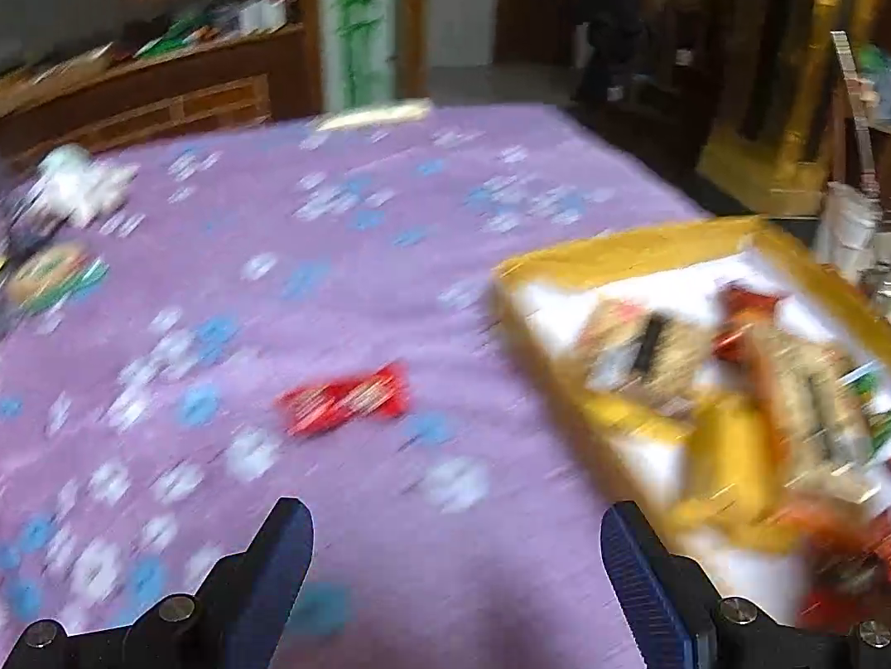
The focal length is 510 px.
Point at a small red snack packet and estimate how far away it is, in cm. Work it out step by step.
Location: (344, 399)
Edge pixels: (285, 417), (405, 387)
Apparent span = √((405 − 285)² + (417 − 387)²) = 124 px
True span ≈ 6.1 cm
Depth = focal length × true span ÷ apparent span = 510 × 6.1 ÷ 124 = 25.1 cm
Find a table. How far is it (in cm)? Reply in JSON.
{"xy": [380, 263], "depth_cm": 35.2}
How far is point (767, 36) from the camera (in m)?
1.404
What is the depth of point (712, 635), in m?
0.065
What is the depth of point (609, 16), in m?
2.360
